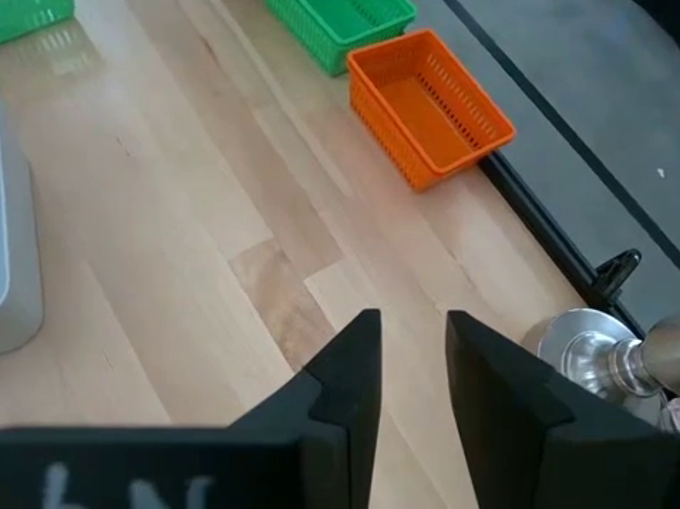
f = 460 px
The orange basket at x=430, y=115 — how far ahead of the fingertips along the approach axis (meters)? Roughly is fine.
0.44 m

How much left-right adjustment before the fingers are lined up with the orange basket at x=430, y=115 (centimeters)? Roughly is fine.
5 cm to the right

